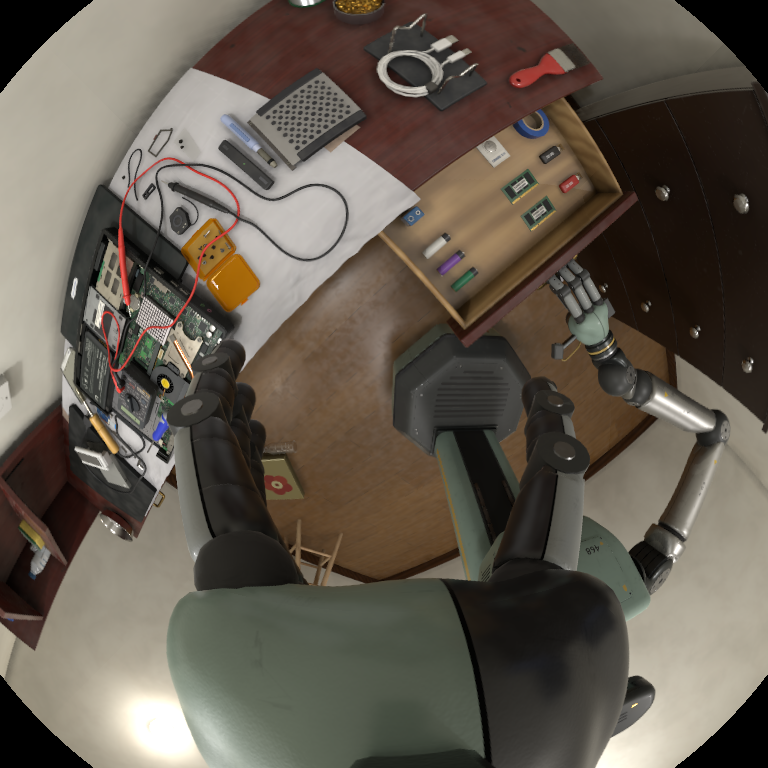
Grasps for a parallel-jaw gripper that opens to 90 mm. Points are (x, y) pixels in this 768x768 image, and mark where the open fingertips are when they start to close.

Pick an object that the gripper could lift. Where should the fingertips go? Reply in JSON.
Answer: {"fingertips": [[172, 197], [190, 244]]}

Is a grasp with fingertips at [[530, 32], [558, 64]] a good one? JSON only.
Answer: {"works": false, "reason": "finger_hits_object"}

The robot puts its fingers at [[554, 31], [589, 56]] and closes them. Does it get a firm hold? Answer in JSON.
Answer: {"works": false, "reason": "misses"}

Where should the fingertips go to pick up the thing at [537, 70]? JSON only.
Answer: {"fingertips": [[533, 51], [562, 83]]}

